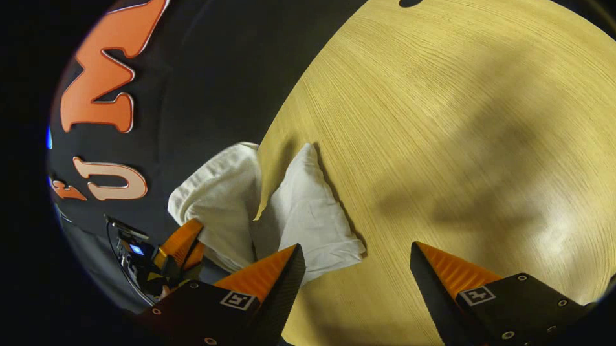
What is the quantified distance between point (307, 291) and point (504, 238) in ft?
1.229

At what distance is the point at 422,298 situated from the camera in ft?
0.560

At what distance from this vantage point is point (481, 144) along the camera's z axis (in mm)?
142

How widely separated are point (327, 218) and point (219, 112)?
39.9 centimetres

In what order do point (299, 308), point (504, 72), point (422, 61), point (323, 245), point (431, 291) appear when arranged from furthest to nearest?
1. point (299, 308)
2. point (323, 245)
3. point (422, 61)
4. point (504, 72)
5. point (431, 291)

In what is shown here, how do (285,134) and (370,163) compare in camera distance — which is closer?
(370,163)

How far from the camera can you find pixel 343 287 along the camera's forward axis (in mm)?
283

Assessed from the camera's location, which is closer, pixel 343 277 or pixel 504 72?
pixel 504 72

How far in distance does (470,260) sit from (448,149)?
0.436ft

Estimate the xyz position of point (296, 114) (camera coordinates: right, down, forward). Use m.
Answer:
(-0.030, -0.155, 0.476)

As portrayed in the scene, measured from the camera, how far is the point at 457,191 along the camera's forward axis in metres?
0.162

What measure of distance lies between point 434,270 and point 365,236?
0.555 ft

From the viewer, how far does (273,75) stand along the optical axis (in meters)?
0.457

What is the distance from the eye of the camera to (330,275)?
31.0 centimetres

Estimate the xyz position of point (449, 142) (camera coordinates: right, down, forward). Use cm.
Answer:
(14.2, -3.4, 17.3)

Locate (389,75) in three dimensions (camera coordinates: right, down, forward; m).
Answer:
(0.111, -0.159, 0.248)

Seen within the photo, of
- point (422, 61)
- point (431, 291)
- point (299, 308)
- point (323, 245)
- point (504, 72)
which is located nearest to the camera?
point (431, 291)

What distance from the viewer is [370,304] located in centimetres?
23.2

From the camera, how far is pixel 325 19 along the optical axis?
1.153 feet

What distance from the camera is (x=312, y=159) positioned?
1.149 ft

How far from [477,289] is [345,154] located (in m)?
0.271

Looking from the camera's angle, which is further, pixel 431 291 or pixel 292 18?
pixel 292 18

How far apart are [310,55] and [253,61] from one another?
0.484 ft
